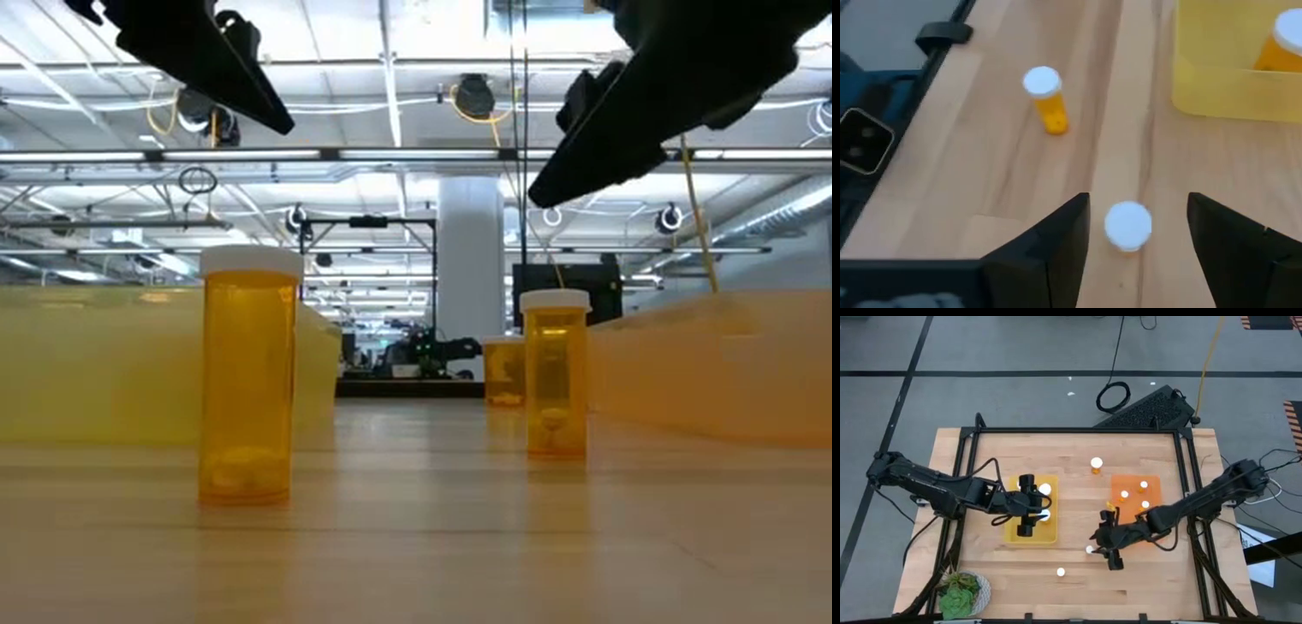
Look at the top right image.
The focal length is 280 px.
To fit around the white-capped amber plastic bottle @ x=1129, y=228, the fingers should spread 26 mm.
Relative to the camera, the white-capped amber plastic bottle @ x=1129, y=228 sits at a depth of 152 mm.
